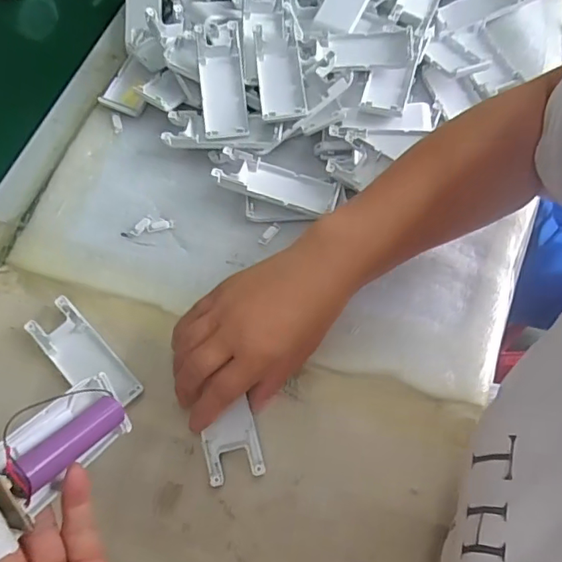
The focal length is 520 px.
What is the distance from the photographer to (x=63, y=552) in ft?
0.792

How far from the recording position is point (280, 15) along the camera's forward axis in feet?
1.641

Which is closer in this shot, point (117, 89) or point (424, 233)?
point (424, 233)

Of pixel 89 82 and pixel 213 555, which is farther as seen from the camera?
pixel 89 82

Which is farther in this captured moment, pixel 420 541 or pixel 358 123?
pixel 358 123

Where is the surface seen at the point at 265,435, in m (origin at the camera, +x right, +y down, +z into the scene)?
(-0.013, 0.113, 0.372)

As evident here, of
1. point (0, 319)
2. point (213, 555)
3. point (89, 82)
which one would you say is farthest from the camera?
point (89, 82)

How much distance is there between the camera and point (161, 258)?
43.4 cm

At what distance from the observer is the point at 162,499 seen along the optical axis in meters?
0.347

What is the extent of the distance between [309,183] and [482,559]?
316 mm

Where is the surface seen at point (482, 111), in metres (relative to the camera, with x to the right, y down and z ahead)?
(0.135, -0.114, 0.374)

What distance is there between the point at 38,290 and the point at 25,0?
1.302ft

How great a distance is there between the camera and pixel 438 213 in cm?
34.7

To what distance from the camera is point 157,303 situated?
0.414 metres

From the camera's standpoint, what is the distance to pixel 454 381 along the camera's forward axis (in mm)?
395

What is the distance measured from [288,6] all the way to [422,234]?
28.8 cm

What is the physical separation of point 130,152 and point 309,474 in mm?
320

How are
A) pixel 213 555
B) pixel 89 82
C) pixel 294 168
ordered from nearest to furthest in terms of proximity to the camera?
1. pixel 213 555
2. pixel 294 168
3. pixel 89 82

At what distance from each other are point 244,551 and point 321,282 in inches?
7.26

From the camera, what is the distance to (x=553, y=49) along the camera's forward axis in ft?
1.799

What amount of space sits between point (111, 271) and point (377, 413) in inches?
9.41

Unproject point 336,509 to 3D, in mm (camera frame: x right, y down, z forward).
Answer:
(37, 159, 355)

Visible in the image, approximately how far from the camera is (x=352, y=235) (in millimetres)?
342
